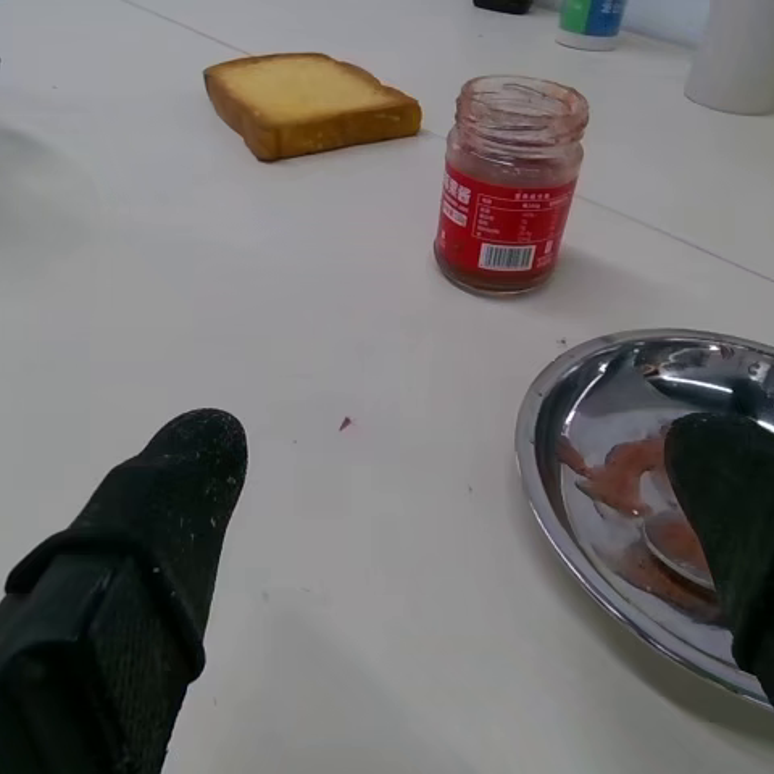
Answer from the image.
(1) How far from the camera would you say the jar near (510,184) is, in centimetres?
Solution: 26.1 centimetres.
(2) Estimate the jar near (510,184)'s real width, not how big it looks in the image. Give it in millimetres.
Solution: 58 millimetres.
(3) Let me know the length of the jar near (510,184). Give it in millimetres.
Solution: 92 millimetres.
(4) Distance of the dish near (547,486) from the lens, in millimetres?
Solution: 190 millimetres.
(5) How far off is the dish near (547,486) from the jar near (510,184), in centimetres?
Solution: 13.4 centimetres.
